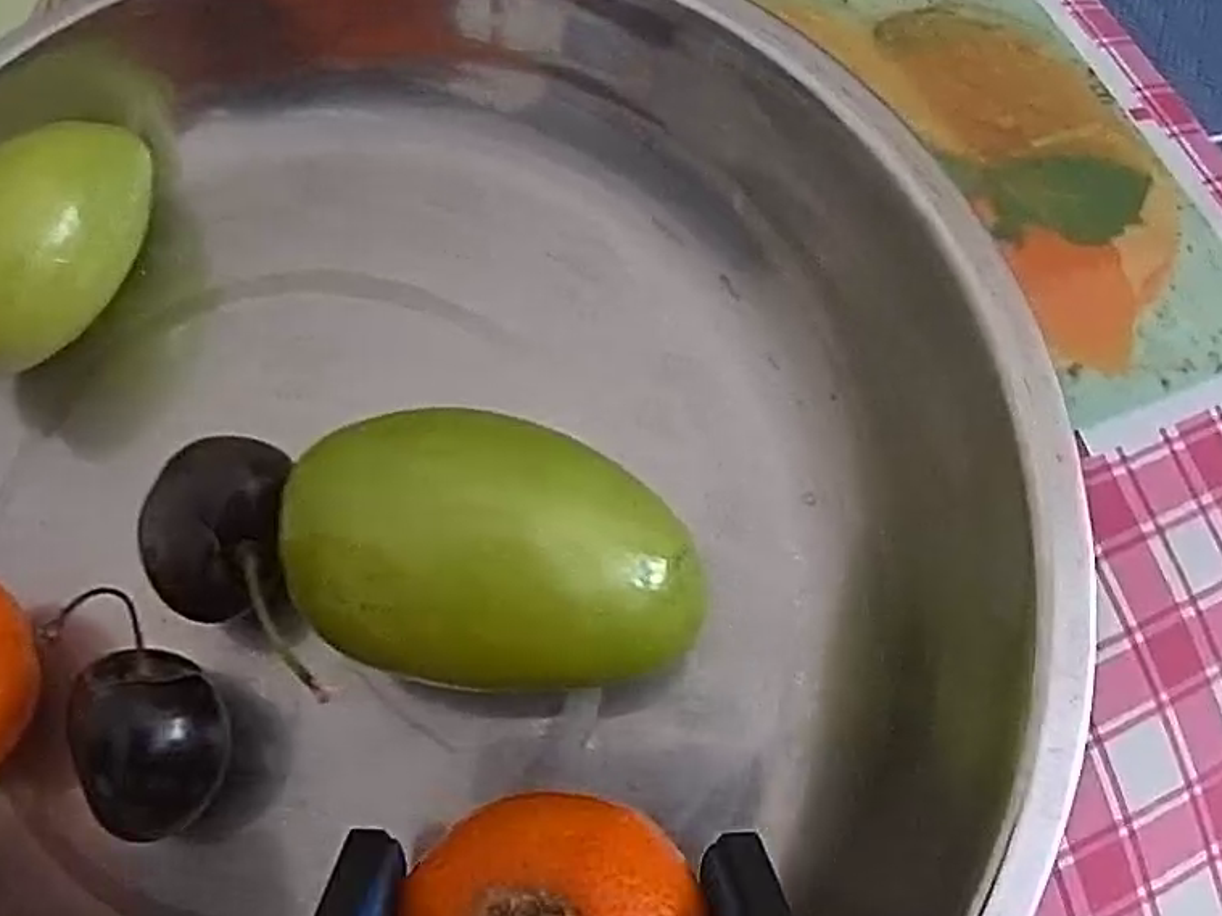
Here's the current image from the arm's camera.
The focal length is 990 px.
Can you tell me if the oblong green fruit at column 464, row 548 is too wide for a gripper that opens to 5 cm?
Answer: no
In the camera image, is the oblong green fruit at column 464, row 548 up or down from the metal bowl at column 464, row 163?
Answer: down
